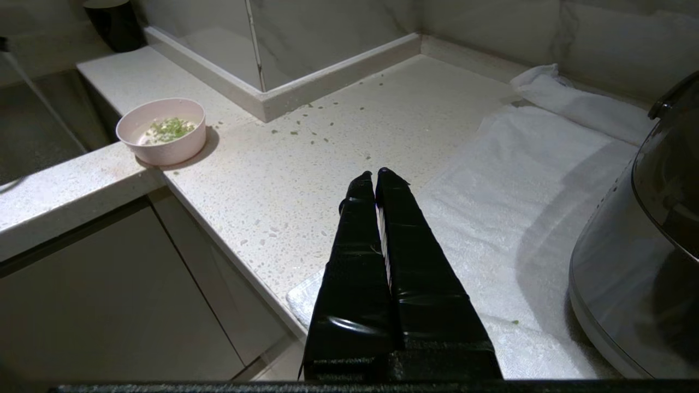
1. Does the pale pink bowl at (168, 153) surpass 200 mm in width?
no
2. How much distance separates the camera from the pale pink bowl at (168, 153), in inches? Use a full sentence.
The camera is separated from the pale pink bowl at (168, 153) by 18.9 in.
